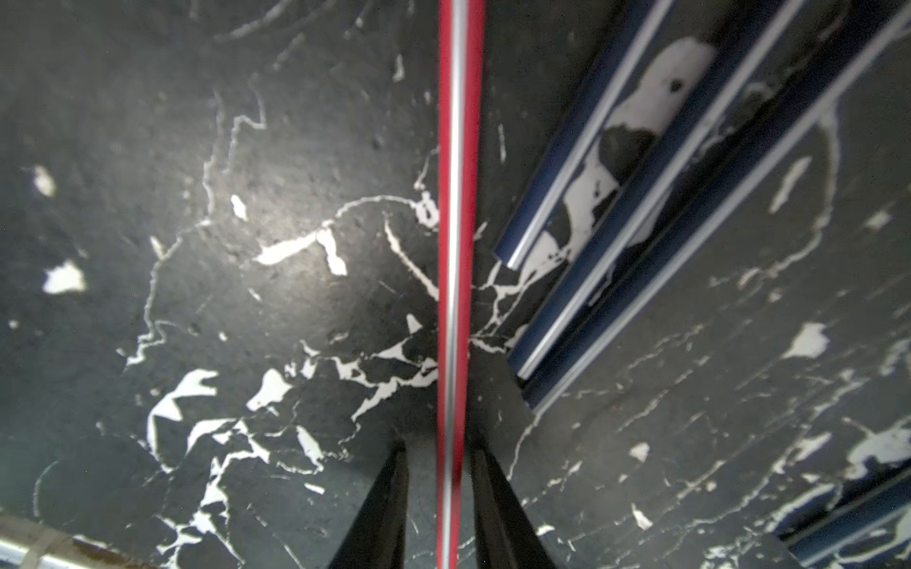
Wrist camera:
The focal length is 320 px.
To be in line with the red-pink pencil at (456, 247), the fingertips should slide 2 mm to the right.
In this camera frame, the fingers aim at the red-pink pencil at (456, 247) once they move up.
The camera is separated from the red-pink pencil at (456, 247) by 65 mm.
